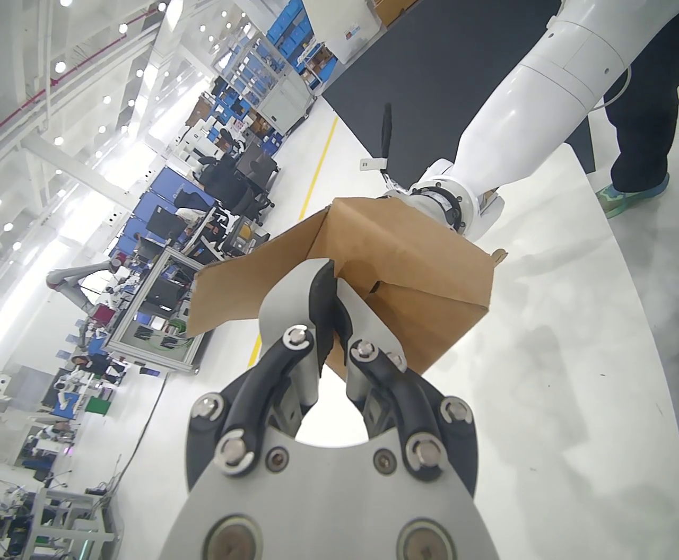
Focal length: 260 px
What is the true 3D distance from the spot at pixel [247, 31] to the spot at pixel [171, 283]?
1. 12 feet 2. 19 feet
Answer: 2
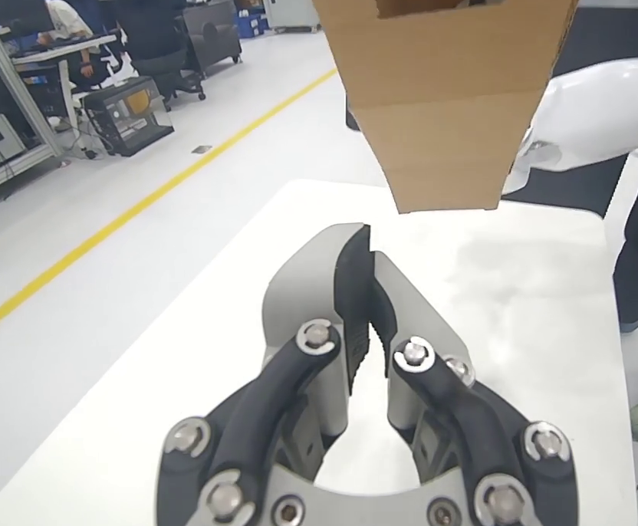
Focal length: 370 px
What is the true 3D distance from the spot at pixel [553, 159] to the spot at pixel [31, 278]?
1. 12 feet 2. 7 feet
Answer: 2
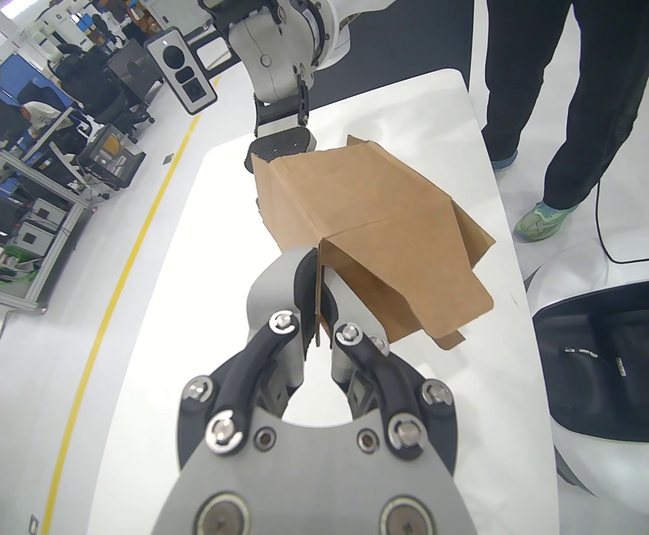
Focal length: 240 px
What is the true 3D distance from the spot at pixel [142, 423] to the spot at pixel [160, 216]?
1. 6 feet 2. 12 feet 3. 3 feet
Answer: 1
